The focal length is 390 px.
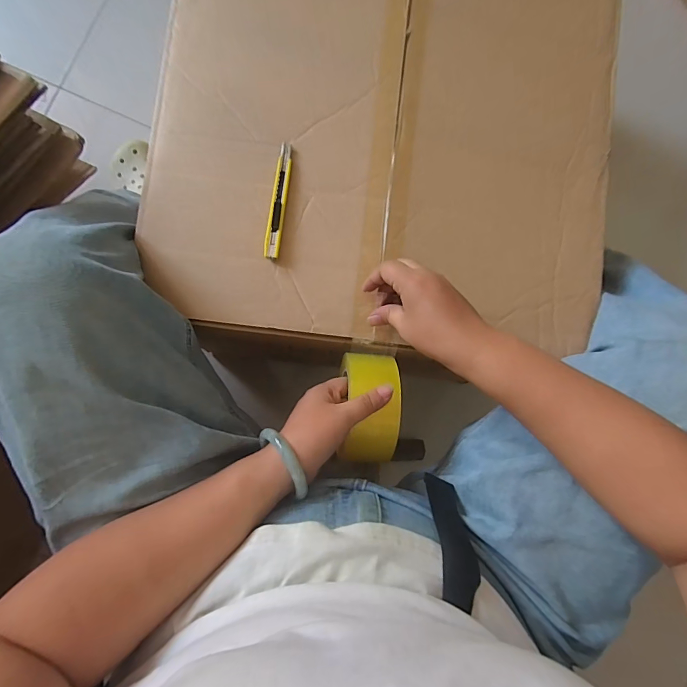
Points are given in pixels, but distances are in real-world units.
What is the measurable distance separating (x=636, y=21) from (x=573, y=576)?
4.123 feet

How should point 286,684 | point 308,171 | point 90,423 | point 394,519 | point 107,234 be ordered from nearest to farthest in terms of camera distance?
point 286,684
point 90,423
point 394,519
point 107,234
point 308,171

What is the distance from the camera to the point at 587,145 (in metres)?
0.468

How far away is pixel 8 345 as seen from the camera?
0.269m

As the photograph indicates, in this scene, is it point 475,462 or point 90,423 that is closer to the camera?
point 90,423

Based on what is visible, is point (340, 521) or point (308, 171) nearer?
point (340, 521)

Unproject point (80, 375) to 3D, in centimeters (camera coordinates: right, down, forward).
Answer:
(-18.7, 2.3, 28.1)

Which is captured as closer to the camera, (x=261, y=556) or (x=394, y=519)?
(x=261, y=556)

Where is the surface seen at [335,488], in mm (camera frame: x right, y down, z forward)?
(-7, 129, 352)

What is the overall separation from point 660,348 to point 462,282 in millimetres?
189

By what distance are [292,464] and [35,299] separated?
22.2 cm

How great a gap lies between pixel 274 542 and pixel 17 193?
44.7 cm

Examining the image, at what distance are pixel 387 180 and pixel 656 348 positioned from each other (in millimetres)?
303

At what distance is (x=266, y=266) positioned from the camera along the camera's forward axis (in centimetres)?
42.3

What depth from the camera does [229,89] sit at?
0.434 metres

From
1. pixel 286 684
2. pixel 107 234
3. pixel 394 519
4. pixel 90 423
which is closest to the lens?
pixel 286 684

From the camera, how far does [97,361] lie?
290mm

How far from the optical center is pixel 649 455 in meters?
0.263

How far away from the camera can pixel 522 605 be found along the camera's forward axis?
1.081 feet

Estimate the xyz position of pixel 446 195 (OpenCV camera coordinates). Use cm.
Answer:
(11.7, -16.8, 44.8)

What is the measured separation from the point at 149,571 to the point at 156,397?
12.6cm

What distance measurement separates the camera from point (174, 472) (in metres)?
0.316

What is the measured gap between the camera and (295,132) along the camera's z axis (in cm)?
43.4
